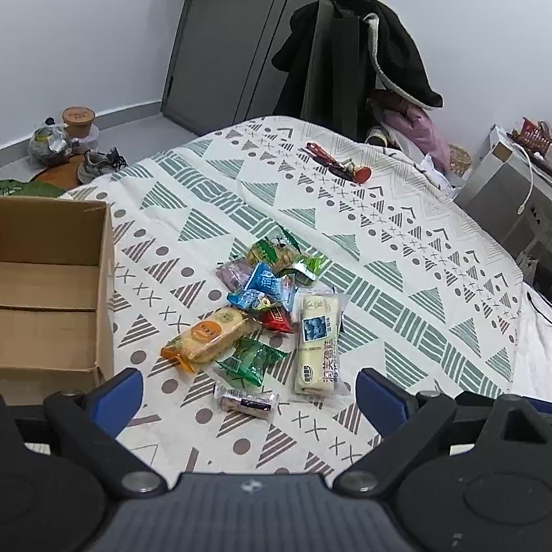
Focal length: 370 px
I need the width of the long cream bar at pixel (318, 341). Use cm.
Maybe 4.2 centimetres.
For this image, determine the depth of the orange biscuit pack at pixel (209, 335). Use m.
It's roughly 0.366 metres from the lens.
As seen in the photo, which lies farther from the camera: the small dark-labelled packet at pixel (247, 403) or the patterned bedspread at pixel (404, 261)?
The patterned bedspread, it's more distant.
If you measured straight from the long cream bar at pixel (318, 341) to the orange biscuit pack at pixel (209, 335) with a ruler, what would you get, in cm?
Just about 11.2 centimetres.
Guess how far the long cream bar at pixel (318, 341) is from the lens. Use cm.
I'd say 37.7 centimetres.
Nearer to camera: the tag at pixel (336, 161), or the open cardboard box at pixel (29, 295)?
Should be the open cardboard box.
